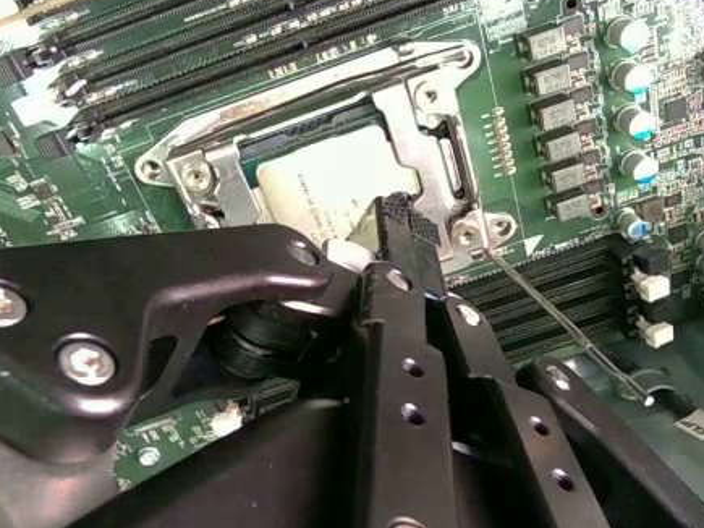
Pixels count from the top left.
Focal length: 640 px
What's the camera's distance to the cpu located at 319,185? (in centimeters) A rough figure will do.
approx. 18 cm
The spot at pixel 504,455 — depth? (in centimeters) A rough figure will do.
approx. 9 cm
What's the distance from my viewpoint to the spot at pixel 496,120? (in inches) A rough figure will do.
approx. 7 in
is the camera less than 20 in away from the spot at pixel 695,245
yes
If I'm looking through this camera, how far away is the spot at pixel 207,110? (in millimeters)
approx. 177 mm
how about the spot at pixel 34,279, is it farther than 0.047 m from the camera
yes
